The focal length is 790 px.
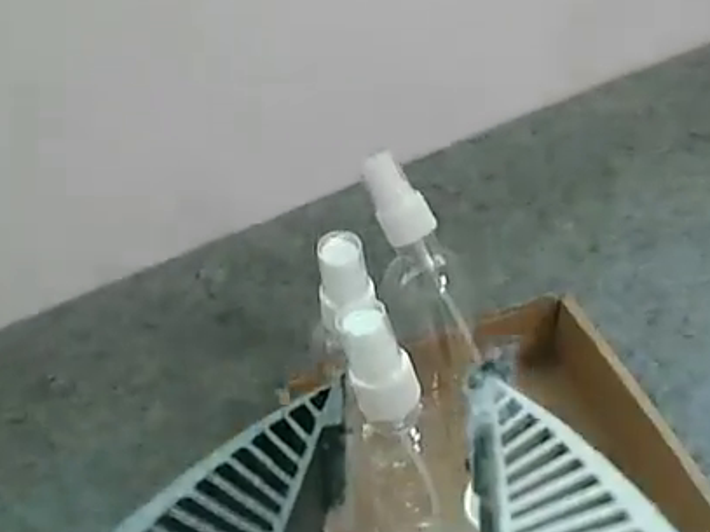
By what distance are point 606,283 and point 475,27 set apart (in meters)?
0.192

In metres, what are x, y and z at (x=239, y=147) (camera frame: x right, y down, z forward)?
(-0.071, -0.073, 0.491)

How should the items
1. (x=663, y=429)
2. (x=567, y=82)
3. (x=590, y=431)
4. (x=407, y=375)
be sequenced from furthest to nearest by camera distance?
(x=567, y=82), (x=590, y=431), (x=663, y=429), (x=407, y=375)

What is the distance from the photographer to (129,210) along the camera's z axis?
0.480 metres

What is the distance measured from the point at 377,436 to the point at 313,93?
0.274 meters

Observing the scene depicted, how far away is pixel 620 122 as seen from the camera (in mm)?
560

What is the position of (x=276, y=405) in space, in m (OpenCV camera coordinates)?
(-0.042, 0.074, 0.418)

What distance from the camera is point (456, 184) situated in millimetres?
533

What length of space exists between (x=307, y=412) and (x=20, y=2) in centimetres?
34.1

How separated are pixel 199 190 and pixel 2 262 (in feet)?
0.396

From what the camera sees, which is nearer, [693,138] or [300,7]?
[300,7]

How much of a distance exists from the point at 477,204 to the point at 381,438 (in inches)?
10.42

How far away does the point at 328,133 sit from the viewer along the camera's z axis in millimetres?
514

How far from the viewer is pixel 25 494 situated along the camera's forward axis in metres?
0.400

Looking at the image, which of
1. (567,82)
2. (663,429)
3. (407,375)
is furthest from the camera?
(567,82)

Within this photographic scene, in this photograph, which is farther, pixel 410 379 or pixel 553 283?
pixel 553 283

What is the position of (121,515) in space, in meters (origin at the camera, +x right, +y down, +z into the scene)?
(-0.113, 0.121, 0.384)

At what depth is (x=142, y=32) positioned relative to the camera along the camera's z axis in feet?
1.393

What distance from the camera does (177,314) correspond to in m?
0.477

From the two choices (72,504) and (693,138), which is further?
(693,138)

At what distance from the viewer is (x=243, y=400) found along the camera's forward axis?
424 millimetres

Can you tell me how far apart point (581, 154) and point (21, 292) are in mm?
373

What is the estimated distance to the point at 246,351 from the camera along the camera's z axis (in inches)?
17.68
